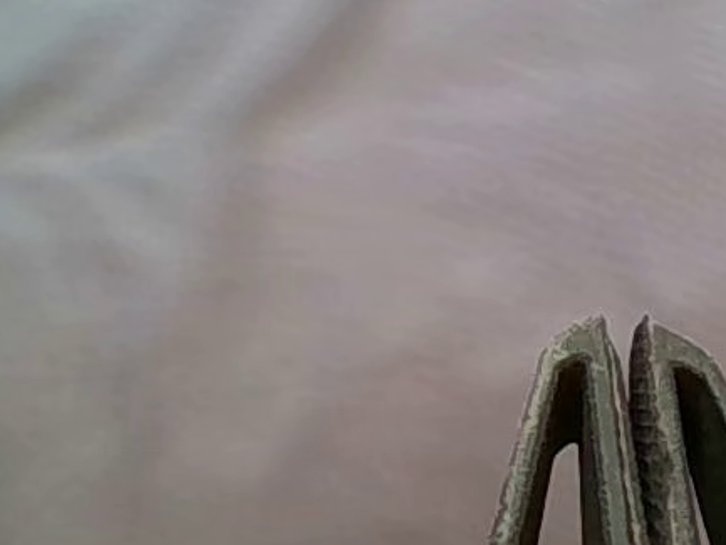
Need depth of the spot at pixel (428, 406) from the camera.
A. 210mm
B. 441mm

B

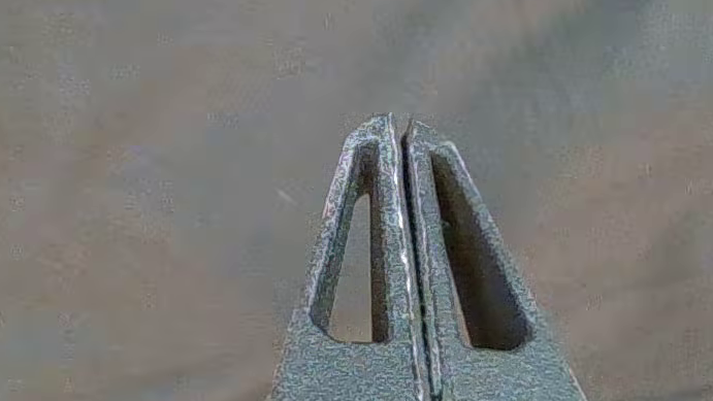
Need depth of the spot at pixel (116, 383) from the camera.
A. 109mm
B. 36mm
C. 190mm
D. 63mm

C

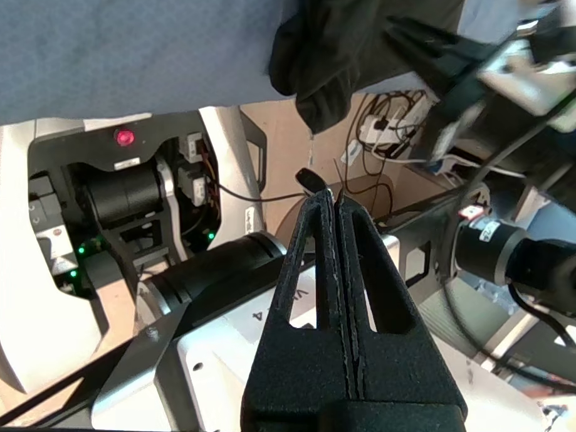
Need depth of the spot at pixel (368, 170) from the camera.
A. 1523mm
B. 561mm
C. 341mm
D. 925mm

A

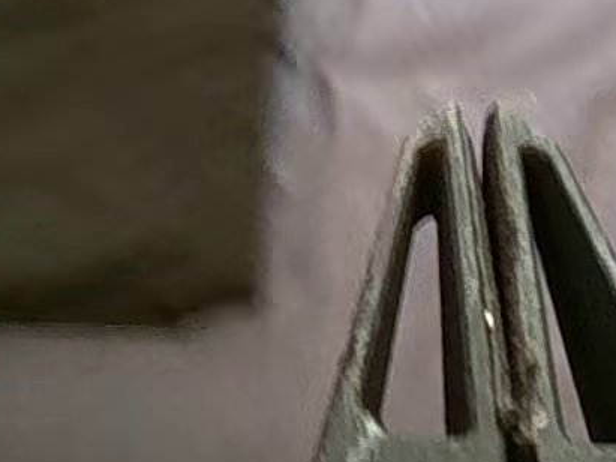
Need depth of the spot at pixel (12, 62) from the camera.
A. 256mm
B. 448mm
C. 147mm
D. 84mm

B

